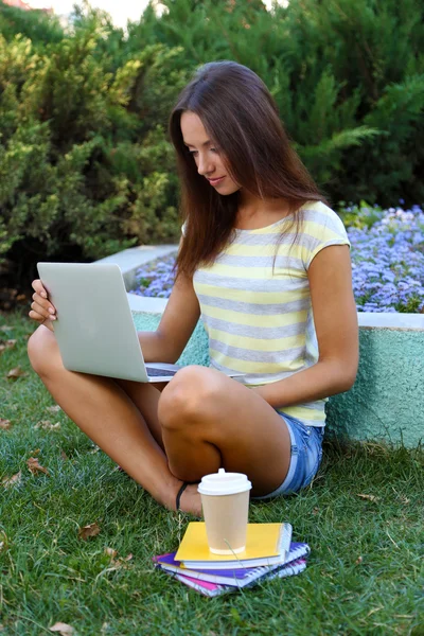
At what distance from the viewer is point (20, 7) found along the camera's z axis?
5688mm

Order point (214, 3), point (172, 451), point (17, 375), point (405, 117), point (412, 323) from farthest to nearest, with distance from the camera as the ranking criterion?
point (214, 3) > point (405, 117) > point (17, 375) > point (412, 323) > point (172, 451)

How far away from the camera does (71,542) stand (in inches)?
92.5

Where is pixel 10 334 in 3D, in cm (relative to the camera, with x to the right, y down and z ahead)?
(-111, 9, 497)

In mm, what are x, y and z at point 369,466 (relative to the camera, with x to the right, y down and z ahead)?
(492, 465, 2828)

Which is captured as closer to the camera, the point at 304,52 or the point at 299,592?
the point at 299,592

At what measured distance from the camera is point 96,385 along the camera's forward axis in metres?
2.64

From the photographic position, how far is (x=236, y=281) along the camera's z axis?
2.63 metres

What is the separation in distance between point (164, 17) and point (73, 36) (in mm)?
967

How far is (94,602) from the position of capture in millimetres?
2035

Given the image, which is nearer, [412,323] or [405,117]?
[412,323]

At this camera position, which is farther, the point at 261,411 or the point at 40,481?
the point at 40,481

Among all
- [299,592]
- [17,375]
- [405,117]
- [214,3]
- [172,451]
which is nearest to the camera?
[299,592]

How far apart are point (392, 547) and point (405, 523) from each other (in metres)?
0.21

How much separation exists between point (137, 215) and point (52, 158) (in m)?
0.65

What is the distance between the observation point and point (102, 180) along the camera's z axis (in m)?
5.45

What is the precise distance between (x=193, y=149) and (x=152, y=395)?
76 cm

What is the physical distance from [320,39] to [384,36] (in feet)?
1.43

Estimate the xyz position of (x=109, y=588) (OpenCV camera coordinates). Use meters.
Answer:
(-0.24, 0.62, 2.09)

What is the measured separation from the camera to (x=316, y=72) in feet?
18.1

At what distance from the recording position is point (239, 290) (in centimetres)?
263

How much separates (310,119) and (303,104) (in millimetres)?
151

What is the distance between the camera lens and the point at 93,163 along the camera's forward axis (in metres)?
5.53
